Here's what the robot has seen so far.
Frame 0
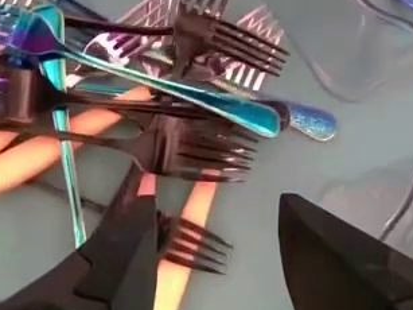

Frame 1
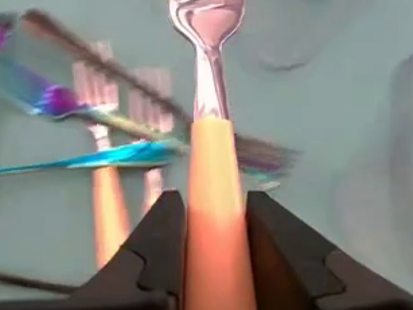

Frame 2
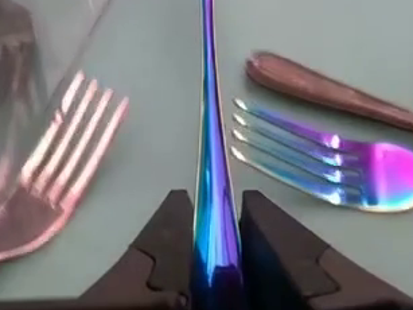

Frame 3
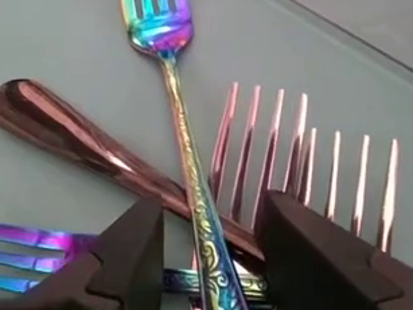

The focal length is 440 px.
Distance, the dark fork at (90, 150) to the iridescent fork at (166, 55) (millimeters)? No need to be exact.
42 mm
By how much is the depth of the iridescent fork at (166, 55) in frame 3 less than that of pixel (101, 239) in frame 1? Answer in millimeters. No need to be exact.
102 mm
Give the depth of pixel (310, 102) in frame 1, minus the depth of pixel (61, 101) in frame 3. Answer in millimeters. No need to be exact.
174 mm
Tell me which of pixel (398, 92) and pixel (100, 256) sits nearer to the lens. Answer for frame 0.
pixel (100, 256)
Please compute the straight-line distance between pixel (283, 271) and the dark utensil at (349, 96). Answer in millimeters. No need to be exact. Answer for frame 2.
106 mm
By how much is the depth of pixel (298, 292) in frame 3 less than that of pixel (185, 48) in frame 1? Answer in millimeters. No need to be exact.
229 mm
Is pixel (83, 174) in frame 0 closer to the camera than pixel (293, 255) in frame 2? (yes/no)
no
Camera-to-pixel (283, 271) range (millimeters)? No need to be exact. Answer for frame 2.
72 mm
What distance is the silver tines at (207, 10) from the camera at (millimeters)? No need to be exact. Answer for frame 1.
134 mm
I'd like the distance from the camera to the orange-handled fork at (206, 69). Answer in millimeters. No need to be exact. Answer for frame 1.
121 mm
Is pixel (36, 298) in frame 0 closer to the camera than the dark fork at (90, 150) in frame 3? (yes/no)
yes
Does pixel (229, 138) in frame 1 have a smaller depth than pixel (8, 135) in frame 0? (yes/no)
yes
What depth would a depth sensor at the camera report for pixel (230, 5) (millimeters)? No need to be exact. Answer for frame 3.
158 mm
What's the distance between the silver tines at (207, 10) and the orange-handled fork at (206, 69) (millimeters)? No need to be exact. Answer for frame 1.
25 mm
